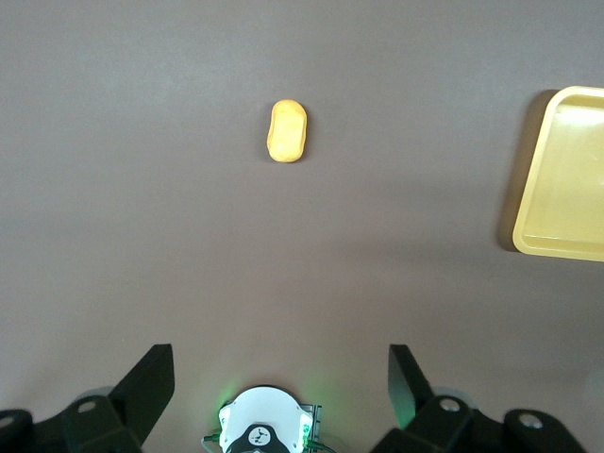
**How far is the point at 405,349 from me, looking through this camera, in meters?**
approx. 0.144 meters

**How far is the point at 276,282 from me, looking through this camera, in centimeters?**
approx. 65.8 centimeters

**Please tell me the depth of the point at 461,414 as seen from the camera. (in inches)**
approx. 3.9 inches

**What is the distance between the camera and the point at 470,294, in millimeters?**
approx. 647 millimeters

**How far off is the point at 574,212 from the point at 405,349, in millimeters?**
approx. 618 millimeters

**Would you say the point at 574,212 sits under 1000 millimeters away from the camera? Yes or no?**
yes

